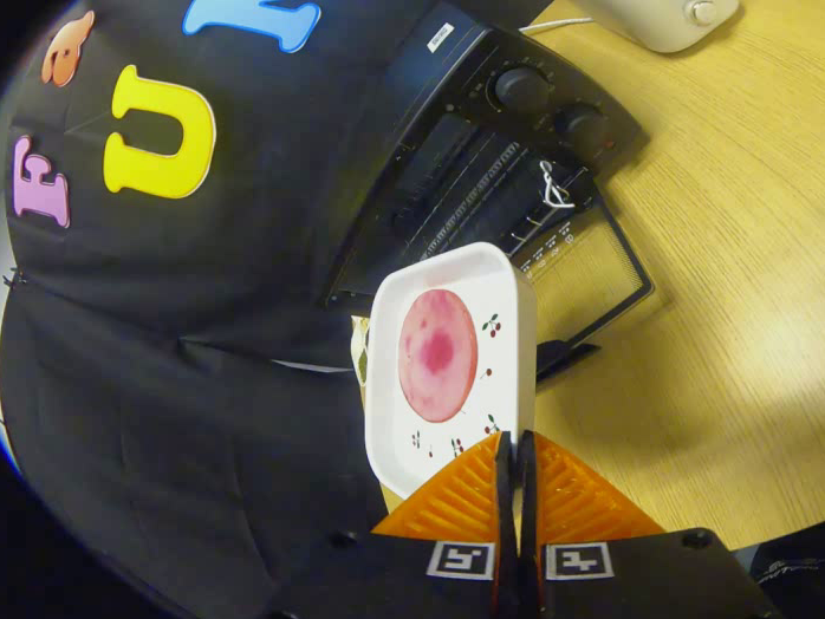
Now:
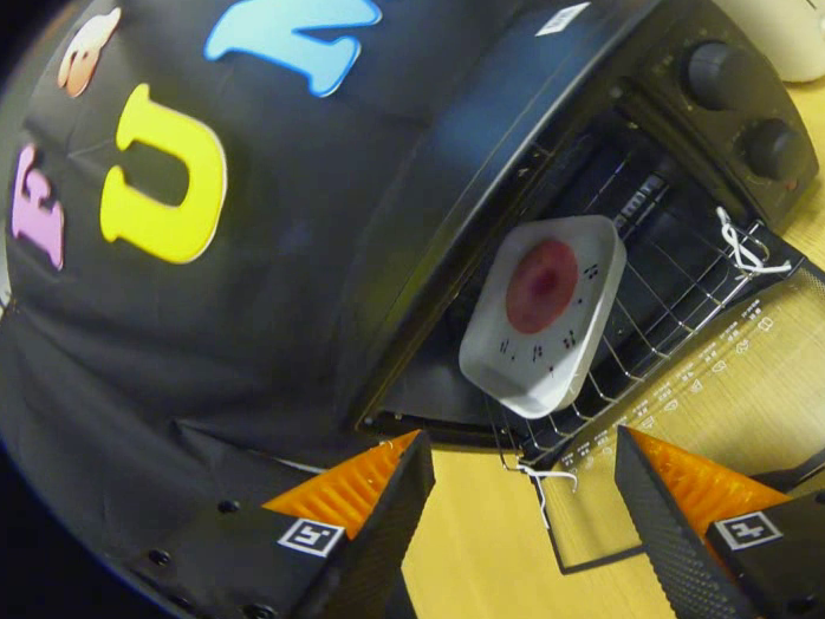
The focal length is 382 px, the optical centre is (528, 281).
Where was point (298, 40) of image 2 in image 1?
[266, 10]
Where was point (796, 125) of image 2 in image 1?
[604, 105]
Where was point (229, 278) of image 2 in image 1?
[222, 203]
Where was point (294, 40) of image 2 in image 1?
[263, 11]
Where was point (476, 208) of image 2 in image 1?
[378, 176]
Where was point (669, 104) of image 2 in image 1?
[481, 111]
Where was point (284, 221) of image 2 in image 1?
[266, 154]
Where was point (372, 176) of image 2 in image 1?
[336, 112]
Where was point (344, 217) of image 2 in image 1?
[315, 147]
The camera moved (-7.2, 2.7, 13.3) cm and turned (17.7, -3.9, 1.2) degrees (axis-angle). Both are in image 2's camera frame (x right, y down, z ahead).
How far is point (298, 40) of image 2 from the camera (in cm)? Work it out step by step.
In image 1: (266, 10)
Lens distortion: too large to triangulate
Depth by eye ≈ 35.7 cm
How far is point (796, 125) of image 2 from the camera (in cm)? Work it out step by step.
In image 1: (604, 105)
Lens distortion: too large to triangulate
Depth by eye ≈ 15.2 cm
